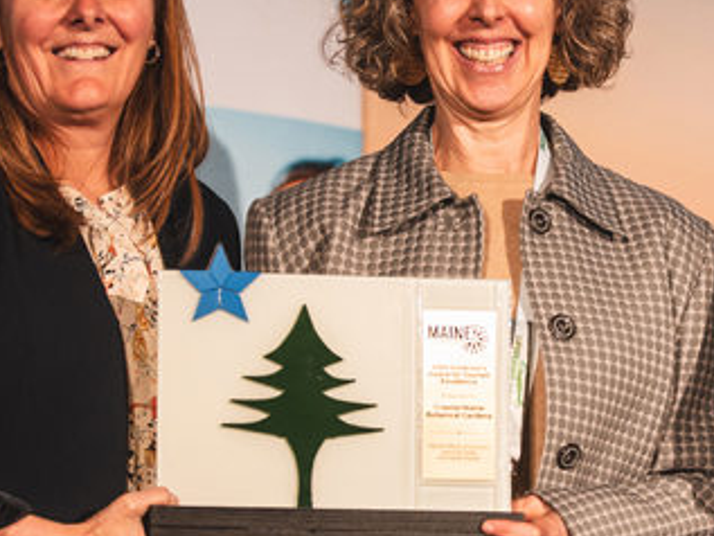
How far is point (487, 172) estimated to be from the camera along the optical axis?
84.3 inches

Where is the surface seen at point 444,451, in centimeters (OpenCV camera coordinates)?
(10, 20, 174)

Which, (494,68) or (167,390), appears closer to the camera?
(167,390)

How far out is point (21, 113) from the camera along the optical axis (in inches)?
81.7

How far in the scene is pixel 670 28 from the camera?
3.73 m

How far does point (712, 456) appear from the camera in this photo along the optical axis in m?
2.02

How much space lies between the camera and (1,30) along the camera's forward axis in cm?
208

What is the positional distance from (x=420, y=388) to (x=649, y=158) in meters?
2.10

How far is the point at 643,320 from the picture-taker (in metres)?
2.00

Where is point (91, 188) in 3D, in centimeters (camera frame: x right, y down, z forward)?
(-34, -10, 208)

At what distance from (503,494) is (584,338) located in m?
0.30

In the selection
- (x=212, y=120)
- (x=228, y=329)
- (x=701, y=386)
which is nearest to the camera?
(x=228, y=329)

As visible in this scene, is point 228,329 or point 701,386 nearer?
point 228,329

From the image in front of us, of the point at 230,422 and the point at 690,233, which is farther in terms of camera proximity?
the point at 690,233

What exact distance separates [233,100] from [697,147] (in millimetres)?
1076

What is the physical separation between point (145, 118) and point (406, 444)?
2.15 ft

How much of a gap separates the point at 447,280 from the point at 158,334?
0.32 meters

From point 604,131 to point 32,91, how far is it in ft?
6.34

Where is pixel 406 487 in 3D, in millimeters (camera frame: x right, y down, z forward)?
(54, 237, 1740)

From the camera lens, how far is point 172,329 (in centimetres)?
172

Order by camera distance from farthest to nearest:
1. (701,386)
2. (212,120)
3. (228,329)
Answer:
(212,120) → (701,386) → (228,329)

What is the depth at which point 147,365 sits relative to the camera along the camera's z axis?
77.1 inches

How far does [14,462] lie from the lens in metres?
1.83
